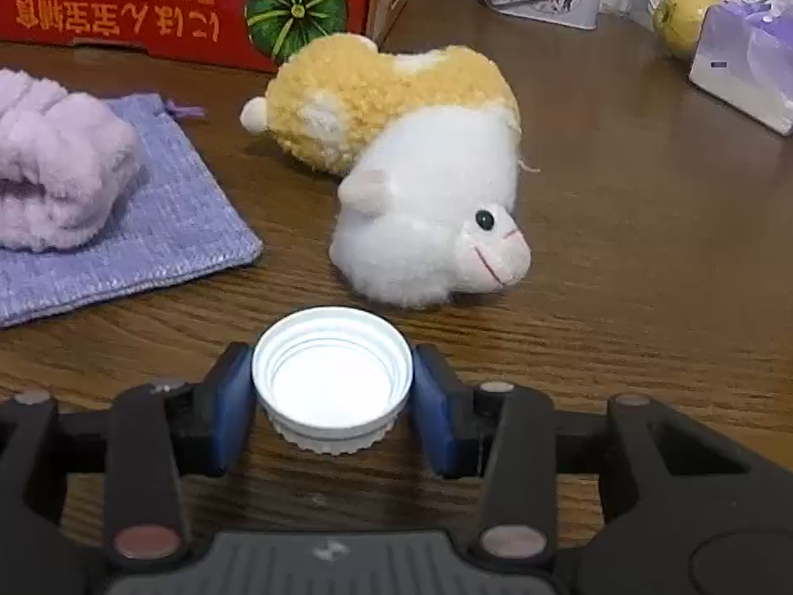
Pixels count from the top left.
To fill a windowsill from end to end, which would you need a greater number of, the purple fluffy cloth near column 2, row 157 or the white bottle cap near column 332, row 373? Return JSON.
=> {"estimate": "the white bottle cap"}
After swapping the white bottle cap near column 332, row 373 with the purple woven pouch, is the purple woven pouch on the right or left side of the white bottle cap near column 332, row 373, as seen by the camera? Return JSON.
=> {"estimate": "right"}
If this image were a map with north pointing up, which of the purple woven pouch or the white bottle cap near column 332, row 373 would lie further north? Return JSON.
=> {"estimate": "the purple woven pouch"}
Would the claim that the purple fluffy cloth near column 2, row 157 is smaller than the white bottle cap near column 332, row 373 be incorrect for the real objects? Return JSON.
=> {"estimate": "yes"}
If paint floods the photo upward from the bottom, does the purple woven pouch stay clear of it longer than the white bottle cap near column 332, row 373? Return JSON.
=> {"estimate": "yes"}
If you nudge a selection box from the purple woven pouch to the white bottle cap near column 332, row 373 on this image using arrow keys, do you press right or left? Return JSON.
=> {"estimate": "right"}
